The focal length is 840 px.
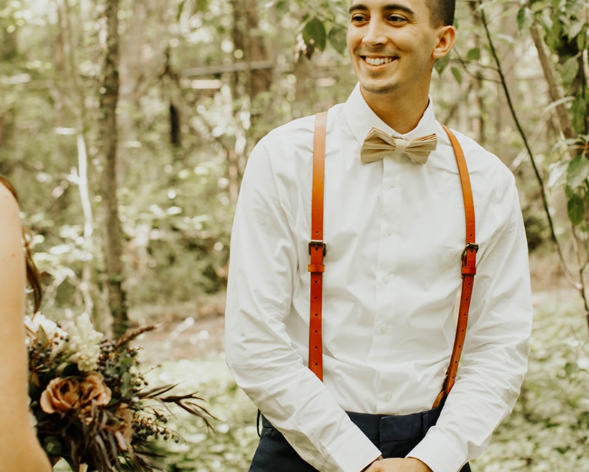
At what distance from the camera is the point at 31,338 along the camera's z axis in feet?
5.53

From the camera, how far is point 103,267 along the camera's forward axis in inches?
183

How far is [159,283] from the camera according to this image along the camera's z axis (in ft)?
32.4

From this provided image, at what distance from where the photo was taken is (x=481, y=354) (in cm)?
219

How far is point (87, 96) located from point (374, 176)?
5.97m

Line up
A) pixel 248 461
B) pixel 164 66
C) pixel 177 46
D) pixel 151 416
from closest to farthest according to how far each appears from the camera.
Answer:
1. pixel 151 416
2. pixel 248 461
3. pixel 164 66
4. pixel 177 46

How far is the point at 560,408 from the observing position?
5.82m

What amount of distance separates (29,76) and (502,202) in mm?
9462

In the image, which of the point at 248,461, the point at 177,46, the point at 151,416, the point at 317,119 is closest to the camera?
the point at 151,416

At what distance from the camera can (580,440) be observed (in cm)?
525

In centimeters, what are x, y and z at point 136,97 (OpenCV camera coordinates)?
(-166, -145, 858)

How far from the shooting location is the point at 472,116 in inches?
285

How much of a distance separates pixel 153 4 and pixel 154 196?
2248 mm

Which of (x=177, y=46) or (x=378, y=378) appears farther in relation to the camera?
(x=177, y=46)

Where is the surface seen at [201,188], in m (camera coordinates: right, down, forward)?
(-1.11, -0.57, 9.92)

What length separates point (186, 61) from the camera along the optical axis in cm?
1305

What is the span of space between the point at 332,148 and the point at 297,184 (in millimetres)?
151

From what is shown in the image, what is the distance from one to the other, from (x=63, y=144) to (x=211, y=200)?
8.20 ft

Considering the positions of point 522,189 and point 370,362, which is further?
point 522,189

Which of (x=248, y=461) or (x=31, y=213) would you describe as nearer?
(x=248, y=461)

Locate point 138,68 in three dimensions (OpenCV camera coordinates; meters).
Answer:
(-1.59, -1.71, 8.35)

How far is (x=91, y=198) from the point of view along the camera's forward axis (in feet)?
17.3

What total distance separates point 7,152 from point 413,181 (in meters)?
9.52
